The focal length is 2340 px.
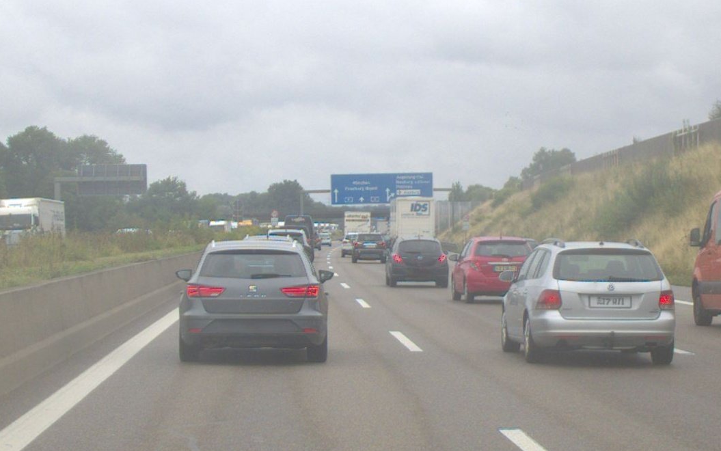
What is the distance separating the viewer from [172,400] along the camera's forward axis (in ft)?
69.2

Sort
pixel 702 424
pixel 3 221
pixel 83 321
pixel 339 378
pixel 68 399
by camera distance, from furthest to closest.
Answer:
pixel 3 221 > pixel 83 321 > pixel 339 378 > pixel 68 399 > pixel 702 424

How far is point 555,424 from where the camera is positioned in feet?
63.1

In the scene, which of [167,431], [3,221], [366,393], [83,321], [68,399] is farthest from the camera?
[3,221]

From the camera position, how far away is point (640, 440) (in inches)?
699

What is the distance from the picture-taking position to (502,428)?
60.6 ft

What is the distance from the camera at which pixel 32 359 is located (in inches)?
885

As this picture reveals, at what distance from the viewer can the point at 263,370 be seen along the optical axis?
25801mm

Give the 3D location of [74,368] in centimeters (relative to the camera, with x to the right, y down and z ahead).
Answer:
(-314, 156, 2558)

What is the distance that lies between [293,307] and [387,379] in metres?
1.29

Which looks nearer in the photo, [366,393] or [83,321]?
[366,393]

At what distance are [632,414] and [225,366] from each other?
7.26m

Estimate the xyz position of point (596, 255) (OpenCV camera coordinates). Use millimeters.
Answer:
(2618, 328, 26049)

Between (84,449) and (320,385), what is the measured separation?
24.6 feet

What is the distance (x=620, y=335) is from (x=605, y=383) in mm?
1166

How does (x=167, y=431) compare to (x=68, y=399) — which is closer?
(x=167, y=431)

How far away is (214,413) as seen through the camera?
19.6 metres

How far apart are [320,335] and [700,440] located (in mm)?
7861

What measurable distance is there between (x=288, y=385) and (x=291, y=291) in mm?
2245

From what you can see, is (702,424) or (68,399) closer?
(702,424)

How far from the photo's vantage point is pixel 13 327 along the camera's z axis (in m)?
21.5

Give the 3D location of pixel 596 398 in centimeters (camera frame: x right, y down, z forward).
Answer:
(221, 162, 2202)

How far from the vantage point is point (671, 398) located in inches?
877
